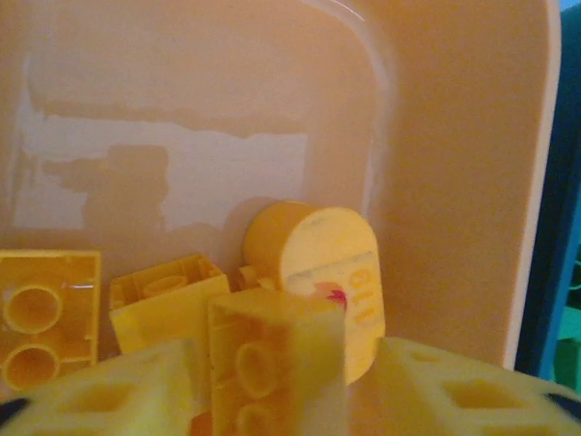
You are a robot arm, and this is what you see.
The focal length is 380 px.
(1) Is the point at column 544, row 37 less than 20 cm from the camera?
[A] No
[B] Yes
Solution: [B] Yes
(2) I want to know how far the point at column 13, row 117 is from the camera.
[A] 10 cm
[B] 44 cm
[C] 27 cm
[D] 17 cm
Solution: [A] 10 cm
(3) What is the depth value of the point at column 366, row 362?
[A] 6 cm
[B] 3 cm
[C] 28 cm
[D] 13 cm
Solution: [D] 13 cm
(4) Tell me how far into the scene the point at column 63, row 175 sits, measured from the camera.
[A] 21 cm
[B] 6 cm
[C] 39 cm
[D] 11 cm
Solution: [D] 11 cm
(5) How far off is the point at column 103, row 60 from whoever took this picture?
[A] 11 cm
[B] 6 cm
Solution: [A] 11 cm
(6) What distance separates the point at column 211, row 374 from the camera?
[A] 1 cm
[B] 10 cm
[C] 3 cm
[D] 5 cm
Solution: [B] 10 cm
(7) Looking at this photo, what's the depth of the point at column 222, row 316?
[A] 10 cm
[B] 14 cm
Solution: [A] 10 cm
